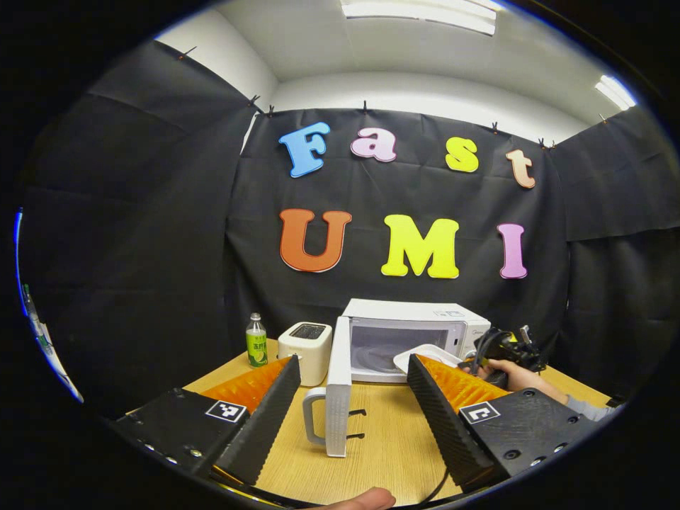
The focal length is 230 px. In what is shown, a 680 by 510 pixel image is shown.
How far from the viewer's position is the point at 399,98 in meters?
0.982

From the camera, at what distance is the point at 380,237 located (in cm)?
91.6

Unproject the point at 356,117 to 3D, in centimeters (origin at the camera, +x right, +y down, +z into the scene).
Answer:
(6.7, -81.9, 97.9)

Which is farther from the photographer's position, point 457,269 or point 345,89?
point 345,89

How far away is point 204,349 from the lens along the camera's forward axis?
75.2 cm

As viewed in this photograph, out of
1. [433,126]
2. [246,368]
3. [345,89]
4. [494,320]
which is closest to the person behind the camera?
[246,368]

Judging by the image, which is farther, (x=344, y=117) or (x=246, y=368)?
(x=344, y=117)

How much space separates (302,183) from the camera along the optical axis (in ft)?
3.142

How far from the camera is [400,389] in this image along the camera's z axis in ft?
1.628

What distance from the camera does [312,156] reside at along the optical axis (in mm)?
967

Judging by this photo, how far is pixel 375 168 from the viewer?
36.94 inches

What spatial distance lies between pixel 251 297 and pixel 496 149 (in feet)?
4.894

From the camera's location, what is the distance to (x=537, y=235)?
31.21 inches

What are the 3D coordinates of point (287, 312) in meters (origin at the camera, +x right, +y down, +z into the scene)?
(-0.220, 0.267, 0.887)

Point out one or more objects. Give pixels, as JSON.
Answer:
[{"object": "open door", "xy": [338, 387]}]

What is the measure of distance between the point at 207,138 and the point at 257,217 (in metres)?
0.485

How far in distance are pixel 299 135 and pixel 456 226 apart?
89.5 cm

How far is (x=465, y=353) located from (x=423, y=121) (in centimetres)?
117.2
